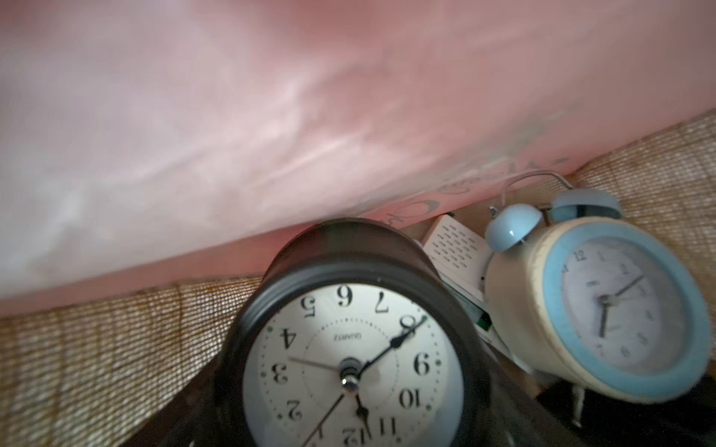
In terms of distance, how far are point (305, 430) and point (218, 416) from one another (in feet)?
0.086

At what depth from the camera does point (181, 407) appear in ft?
0.226

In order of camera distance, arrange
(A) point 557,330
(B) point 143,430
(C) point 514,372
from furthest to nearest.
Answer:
(C) point 514,372, (A) point 557,330, (B) point 143,430

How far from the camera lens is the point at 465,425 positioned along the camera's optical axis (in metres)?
0.074

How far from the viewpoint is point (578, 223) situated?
0.132 metres

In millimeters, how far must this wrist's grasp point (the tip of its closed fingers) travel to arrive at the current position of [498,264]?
118

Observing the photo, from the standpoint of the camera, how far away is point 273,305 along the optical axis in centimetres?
6.9

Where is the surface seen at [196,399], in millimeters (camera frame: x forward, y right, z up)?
(73, -44, -50)

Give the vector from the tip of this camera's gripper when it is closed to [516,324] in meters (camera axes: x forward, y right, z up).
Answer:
(0.048, 0.095, -0.008)

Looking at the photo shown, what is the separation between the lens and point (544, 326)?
123 mm

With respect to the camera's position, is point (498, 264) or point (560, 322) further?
point (498, 264)

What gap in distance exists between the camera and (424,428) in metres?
0.075

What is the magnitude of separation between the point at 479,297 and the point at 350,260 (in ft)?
0.487

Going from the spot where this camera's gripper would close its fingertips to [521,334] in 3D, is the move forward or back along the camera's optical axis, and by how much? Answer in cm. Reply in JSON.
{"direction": "forward", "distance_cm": 4.6}

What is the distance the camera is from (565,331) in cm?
11.9

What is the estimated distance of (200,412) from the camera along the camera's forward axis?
0.074 metres

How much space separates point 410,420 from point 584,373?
95 mm

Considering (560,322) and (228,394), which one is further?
(560,322)

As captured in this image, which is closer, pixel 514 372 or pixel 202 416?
pixel 202 416

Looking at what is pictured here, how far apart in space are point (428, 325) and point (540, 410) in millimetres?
34

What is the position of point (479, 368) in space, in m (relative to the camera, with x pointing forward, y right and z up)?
(0.072, 0.038, -0.042)

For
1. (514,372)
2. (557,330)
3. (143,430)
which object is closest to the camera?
(143,430)

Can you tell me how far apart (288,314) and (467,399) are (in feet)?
0.188

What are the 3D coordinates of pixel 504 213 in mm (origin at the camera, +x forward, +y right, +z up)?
(156, 96, 0)

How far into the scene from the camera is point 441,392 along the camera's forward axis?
0.242 ft

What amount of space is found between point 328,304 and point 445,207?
0.144 m

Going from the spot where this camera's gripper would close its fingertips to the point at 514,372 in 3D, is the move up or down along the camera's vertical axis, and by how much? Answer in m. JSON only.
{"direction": "down", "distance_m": 0.044}
